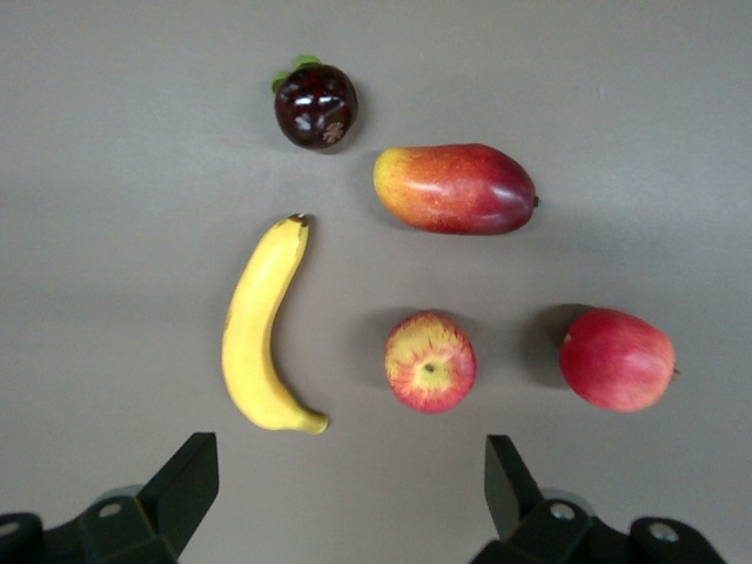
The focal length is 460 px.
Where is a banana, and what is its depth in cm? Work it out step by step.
Location: (264, 330)
Edge pixels: (260, 241), (278, 429)
Size in the image = sqrt((278 - 260)^2 + (429 - 241)^2) = 189 px
True size: about 16.3 cm
Distance = focal length * true size / size in the image = 460 * 16.3 / 189 = 39.7 cm
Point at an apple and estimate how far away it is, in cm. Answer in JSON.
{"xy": [430, 362], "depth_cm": 33.7}
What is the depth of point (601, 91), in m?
0.352
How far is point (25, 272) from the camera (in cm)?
40.1
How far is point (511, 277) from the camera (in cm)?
38.4
